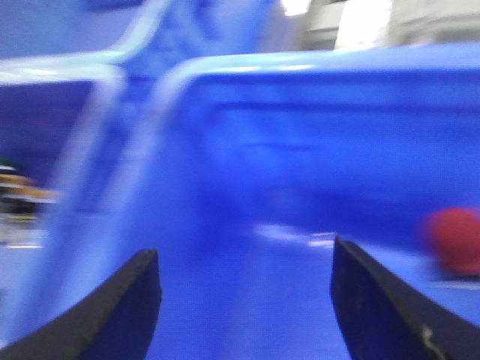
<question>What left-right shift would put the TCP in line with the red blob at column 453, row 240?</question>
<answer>Right: 113 mm</answer>
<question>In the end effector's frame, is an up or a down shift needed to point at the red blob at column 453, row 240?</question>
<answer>Down</answer>
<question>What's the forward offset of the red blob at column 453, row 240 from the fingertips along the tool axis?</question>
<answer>~72 mm</answer>
